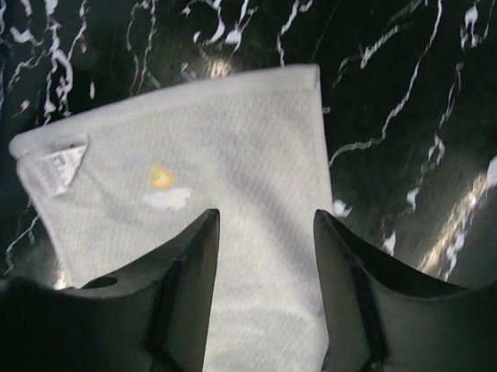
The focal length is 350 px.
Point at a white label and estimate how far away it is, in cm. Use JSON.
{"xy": [57, 168], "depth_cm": 26.3}
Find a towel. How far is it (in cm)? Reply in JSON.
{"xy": [117, 177], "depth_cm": 25.4}
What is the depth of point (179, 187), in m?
0.245
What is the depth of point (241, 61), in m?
0.214
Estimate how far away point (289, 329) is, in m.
0.261
